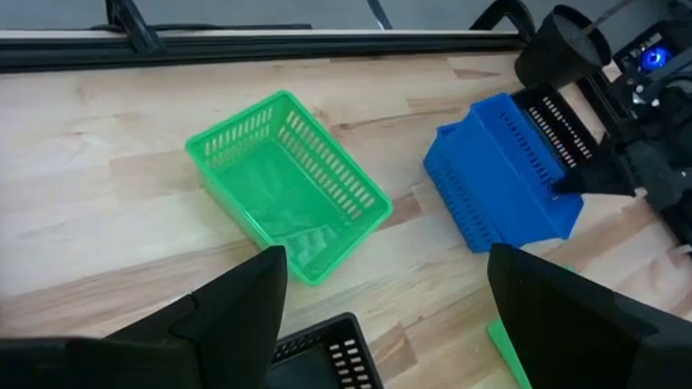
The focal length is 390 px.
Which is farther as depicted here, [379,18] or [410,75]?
[379,18]

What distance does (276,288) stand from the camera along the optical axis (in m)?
0.10

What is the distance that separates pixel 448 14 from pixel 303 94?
202.3 cm

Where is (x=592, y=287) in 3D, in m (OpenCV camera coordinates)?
(0.049, 0.018, 0.075)

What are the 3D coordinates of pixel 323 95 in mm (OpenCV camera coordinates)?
(-26, -115, 449)

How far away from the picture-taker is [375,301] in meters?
0.37

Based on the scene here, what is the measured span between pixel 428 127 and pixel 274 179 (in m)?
0.22

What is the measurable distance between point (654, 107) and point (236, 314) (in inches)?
17.32

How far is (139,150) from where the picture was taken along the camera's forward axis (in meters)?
0.34

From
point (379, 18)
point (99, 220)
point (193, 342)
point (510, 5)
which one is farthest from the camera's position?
point (379, 18)

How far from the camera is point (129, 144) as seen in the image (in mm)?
337

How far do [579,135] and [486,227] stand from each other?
0.26 m

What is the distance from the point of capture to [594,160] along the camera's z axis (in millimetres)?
398

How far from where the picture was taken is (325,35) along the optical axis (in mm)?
472

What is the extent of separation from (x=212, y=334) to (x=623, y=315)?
0.07 meters

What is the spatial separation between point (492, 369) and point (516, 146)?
24.9 centimetres

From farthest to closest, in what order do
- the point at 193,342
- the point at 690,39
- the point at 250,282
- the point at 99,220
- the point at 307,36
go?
the point at 690,39 → the point at 307,36 → the point at 99,220 → the point at 250,282 → the point at 193,342

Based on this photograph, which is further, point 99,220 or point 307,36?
point 307,36

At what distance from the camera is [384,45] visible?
50.9 centimetres

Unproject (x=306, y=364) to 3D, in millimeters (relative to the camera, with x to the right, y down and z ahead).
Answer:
(-32, 142, 320)

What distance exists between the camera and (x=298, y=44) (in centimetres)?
44.8

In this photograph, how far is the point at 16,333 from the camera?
25.7 cm
